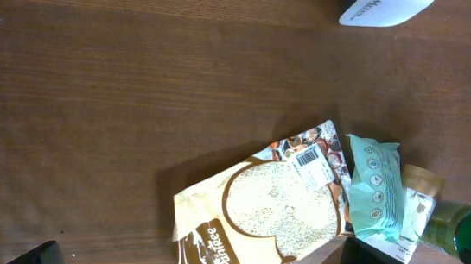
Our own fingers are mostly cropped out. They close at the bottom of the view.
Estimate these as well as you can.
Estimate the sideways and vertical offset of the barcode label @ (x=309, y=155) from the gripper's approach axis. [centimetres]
Right 12.5 centimetres, then down 7.4 centimetres.
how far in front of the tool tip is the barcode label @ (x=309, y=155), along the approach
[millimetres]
228 millimetres.
